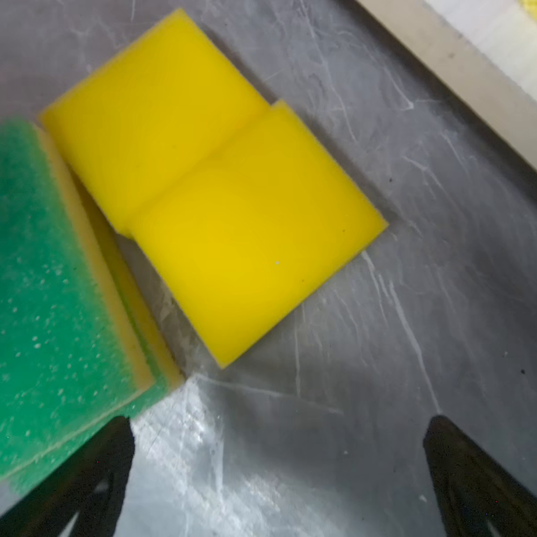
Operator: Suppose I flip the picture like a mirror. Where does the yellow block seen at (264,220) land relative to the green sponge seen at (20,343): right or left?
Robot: left
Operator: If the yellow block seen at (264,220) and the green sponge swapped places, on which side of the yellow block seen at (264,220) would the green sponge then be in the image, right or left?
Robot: right
